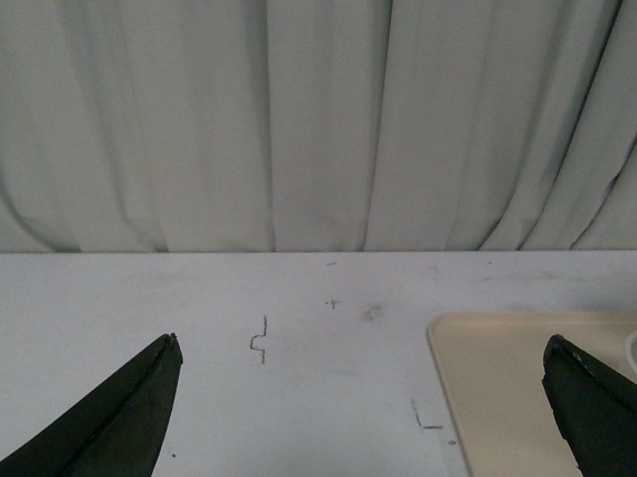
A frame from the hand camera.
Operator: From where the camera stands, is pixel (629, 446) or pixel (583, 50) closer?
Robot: The nearer to the camera, of pixel (629, 446) and pixel (583, 50), is pixel (629, 446).
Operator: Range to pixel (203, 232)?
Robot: The depth of pixel (203, 232) is 22.4 inches.
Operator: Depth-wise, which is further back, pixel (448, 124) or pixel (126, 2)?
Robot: Of the two, pixel (448, 124) and pixel (126, 2), the farther is pixel (448, 124).
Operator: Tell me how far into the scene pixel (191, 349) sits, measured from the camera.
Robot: The range from the camera to pixel (191, 349) is 17.5 inches.
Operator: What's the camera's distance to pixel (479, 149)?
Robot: From the viewpoint of this photo, pixel (479, 149) is 20.0 inches away.
